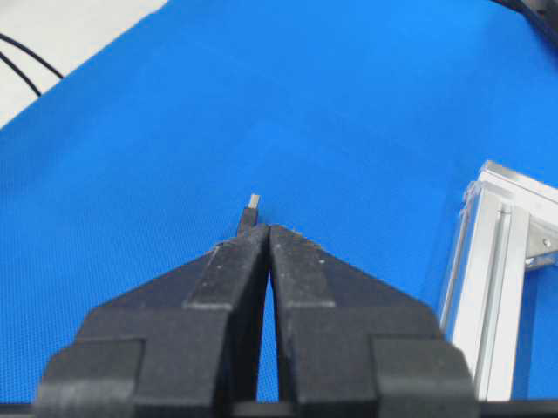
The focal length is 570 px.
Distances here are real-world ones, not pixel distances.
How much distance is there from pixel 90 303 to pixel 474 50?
36.8cm

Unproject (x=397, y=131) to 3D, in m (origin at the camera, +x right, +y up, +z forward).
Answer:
(0.080, 0.057, 0.374)

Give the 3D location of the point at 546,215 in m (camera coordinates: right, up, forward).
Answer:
(0.150, 0.001, 0.314)

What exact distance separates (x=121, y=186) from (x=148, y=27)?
15.2 centimetres

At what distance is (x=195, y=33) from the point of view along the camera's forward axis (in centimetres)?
40.2

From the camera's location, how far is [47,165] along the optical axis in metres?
0.29

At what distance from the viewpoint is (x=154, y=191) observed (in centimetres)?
30.0

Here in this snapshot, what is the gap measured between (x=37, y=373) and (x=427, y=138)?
0.27 meters

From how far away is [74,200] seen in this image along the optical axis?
286 millimetres

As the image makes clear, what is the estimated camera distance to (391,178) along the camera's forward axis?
0.34 metres

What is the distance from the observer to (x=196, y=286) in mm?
92

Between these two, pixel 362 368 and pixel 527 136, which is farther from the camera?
pixel 527 136

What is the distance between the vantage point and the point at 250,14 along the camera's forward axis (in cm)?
43.3

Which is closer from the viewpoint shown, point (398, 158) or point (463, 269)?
point (463, 269)

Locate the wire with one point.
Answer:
(251,212)

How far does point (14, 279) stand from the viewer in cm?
25.2

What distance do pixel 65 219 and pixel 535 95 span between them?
354mm

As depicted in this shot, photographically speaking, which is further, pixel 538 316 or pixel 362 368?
pixel 538 316
